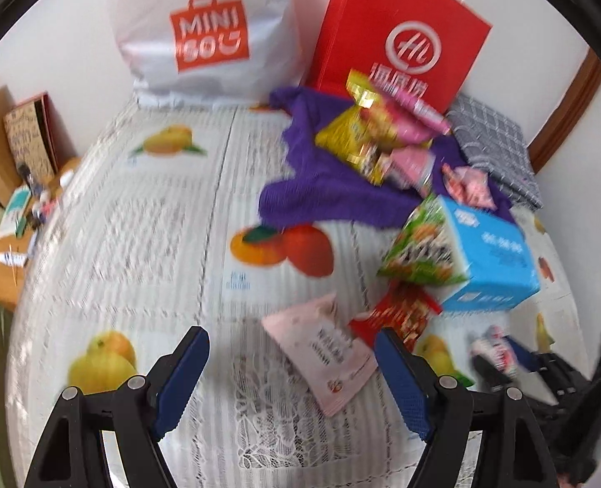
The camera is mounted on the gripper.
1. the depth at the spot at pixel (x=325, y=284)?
19.5 cm
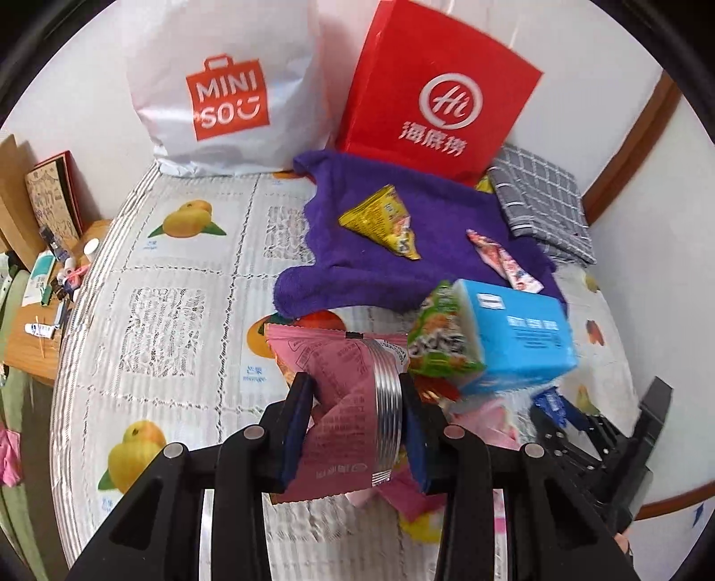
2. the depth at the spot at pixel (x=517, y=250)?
36.5 cm
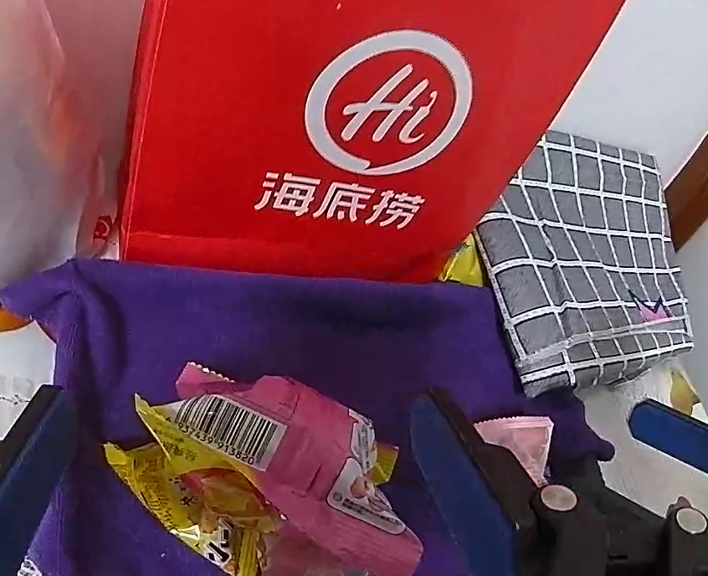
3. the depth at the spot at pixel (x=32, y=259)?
22.8 cm
